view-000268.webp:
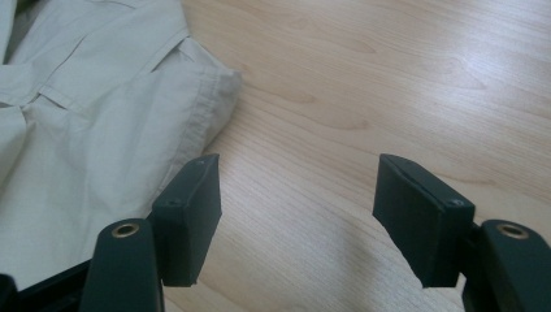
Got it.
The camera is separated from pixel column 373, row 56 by 18.3 cm.
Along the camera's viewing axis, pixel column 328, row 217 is 13.0 cm out.
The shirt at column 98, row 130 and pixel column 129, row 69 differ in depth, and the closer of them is the shirt at column 98, row 130.
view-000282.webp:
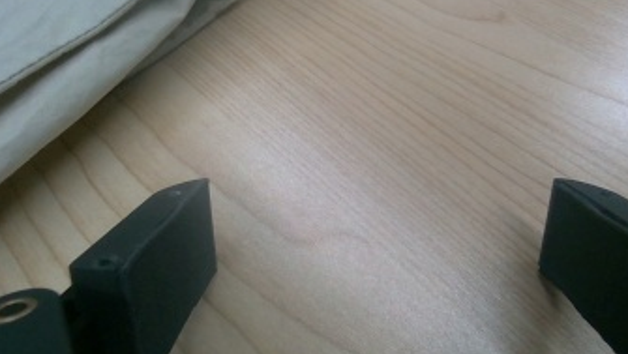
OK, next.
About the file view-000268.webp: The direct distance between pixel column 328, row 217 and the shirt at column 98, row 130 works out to 11.1 cm.
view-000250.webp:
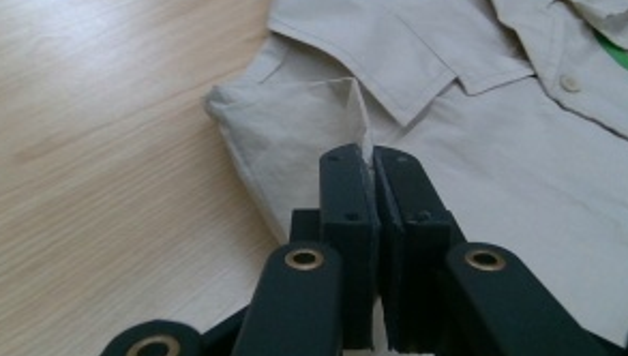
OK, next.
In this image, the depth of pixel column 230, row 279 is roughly 16.5 cm.
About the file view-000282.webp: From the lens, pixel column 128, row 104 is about 12.8 cm away.
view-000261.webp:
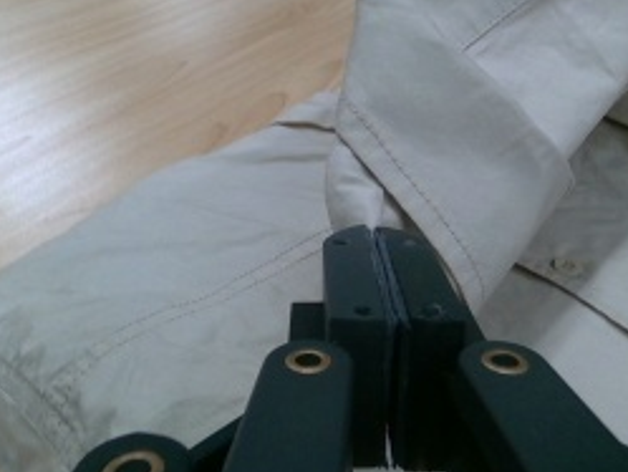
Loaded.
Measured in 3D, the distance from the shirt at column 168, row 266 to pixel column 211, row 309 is 2.6 cm.
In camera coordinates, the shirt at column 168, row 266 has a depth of 20.8 cm.
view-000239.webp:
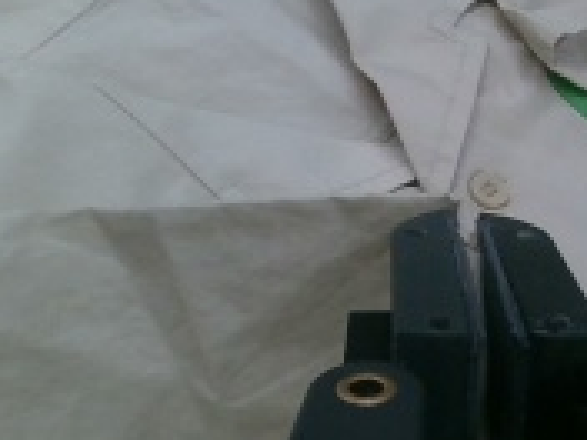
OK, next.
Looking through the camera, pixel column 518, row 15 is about 20.0 cm away.
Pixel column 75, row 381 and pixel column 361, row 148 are 8.8 cm apart.
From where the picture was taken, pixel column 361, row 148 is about 18.2 cm away.
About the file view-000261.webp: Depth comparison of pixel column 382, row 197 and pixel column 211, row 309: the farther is pixel column 211, row 309.
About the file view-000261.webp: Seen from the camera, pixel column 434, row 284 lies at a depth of 9.0 cm.
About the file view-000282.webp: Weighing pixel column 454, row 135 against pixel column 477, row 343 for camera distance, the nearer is pixel column 477, row 343.
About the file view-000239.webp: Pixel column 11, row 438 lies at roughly 12.1 cm from the camera.
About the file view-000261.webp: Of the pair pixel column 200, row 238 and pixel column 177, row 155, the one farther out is pixel column 177, row 155.
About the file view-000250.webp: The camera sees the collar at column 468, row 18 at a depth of 25.0 cm.
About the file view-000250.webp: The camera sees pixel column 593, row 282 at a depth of 17.1 cm.
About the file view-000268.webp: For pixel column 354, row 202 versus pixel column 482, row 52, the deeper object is pixel column 482, row 52.
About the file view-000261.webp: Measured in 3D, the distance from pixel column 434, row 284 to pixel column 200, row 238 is 14.4 cm.
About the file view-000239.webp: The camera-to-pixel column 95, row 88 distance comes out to 17.1 cm.
